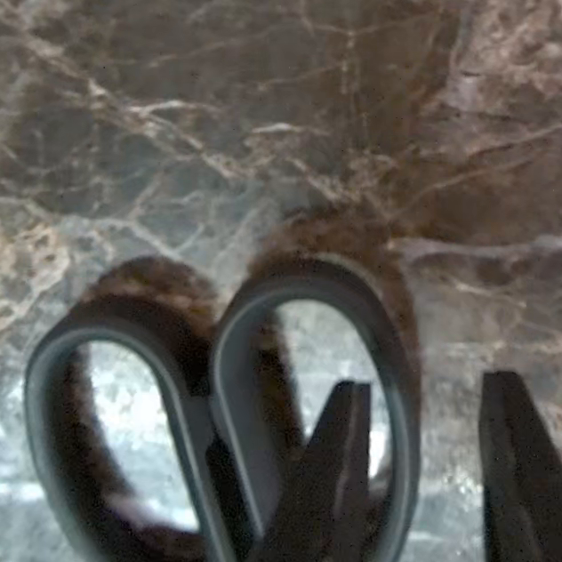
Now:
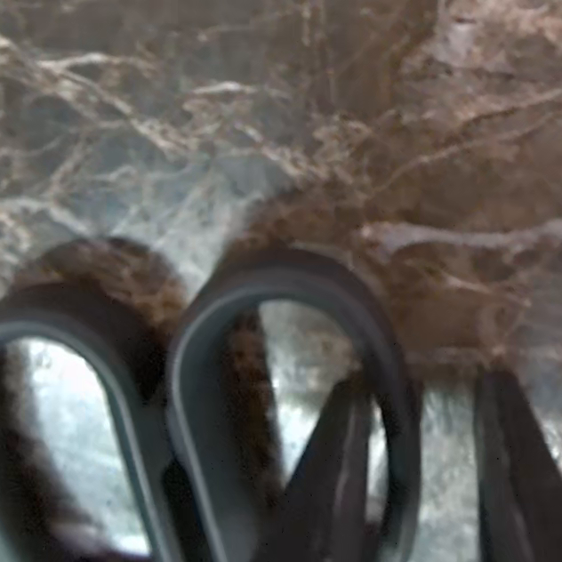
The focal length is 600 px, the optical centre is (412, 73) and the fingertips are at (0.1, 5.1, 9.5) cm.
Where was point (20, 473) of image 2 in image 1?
[85, 457]
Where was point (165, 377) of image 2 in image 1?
[209, 371]
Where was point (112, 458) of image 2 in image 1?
[166, 441]
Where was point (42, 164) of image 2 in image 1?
[127, 190]
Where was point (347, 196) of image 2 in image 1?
[375, 216]
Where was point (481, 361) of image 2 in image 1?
[485, 354]
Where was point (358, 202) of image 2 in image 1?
[384, 220]
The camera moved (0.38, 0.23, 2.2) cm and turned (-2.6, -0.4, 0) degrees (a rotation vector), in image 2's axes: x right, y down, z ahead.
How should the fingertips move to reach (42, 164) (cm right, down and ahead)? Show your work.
In image 1: (127, 190)
Lens distortion: small
Corrected for the turn = (127, 190) rotated by (2.6, 0.4, 0) degrees = (134, 162)
Disparity in x = 134 − 42 = 92 px
Pixels from centre = 134 − 412 = -278 px
Depth = (focal length × move right − pixels from centre × move ahead) / disparity = (600 × 0.38 − (-278) × 2.2) / 92 = (228 − (-611.6)) / 92 = 839.6 / 92 = 9.1 cm
Right of the camera = (x − centre x) × depth / focal length = (42 − 412) × 9.1 / 600 = -5.6 cm
Down from the camera = (y − centre y) × depth / focal length = (164 − 73) × 9.1 / 600 = 1.4 cm
Offset = (right, down, depth) − fingertips = (-5.6, 1.4, 9.1) − (0.1, 5.1, 9.5) = (-5.7, -3.7, -0.4) cm
Between the fingers? no
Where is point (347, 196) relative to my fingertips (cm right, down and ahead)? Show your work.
In image 1: (375, 216)
Lens distortion: small
Corrected for the turn = (375, 216) rotated by (2.6, 0.4, 0) degrees = (380, 187)
Disparity in x = 380 − 347 = 33 px
Pixels from centre = 380 − 412 = -32 px
Depth = (focal length × move right − pixels from centre × move ahead) / disparity = (600 × 0.38 − (-32) × 2.2) / 33 = (228 − (-70.4)) / 33 = 298.4 / 33 = 9.0 cm
Right of the camera ≈ -1.0 cm
Down from the camera ≈ 1.7 cm
Offset = (right, down, depth) − fingertips = (-1.0, 1.7, 9.0) − (0.1, 5.1, 9.5) = (-1.1, -3.4, -0.5) cm
Between the fingers? no
